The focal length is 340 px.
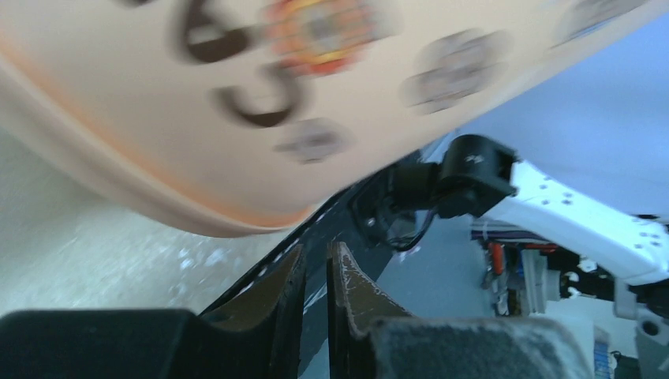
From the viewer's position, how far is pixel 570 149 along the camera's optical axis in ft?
1.941

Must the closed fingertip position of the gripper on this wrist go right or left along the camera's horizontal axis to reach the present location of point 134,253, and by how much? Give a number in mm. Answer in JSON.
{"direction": "left", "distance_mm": 124}

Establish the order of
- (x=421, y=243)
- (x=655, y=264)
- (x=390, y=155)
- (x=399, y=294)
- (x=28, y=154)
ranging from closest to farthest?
(x=390, y=155)
(x=28, y=154)
(x=655, y=264)
(x=399, y=294)
(x=421, y=243)

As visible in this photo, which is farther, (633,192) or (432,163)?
(633,192)

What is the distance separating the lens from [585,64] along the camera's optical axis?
0.520m

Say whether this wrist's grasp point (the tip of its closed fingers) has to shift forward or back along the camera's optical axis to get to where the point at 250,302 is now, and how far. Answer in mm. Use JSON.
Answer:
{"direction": "back", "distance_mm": 65}

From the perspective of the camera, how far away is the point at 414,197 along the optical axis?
42.2 cm

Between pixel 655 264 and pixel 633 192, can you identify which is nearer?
pixel 655 264

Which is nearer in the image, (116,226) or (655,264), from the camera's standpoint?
(116,226)

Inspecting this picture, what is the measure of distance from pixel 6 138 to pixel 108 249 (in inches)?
3.00

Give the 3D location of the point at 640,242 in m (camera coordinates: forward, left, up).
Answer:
(0.362, -0.325, -0.053)

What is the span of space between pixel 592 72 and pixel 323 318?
1.794ft

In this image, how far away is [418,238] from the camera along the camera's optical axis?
444 millimetres

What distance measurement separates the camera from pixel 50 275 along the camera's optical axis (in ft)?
0.598

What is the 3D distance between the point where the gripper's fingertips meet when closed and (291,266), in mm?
37

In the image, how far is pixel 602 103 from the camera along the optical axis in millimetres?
534

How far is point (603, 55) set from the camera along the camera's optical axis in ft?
1.654

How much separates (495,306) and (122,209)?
910 mm

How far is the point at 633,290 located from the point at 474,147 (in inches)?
9.78

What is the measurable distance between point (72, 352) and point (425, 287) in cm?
56.1

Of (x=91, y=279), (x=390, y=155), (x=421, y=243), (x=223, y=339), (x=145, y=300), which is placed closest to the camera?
(x=223, y=339)

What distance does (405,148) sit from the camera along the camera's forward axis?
0.127 metres

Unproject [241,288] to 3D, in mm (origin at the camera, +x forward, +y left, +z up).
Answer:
(279, 81, -79)

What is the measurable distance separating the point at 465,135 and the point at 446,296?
1.139 ft

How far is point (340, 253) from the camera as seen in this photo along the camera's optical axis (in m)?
0.129

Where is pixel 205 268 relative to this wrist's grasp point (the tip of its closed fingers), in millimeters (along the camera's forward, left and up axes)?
(106, 93, -32)

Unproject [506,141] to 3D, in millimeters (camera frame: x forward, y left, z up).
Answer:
(645, -320, 98)
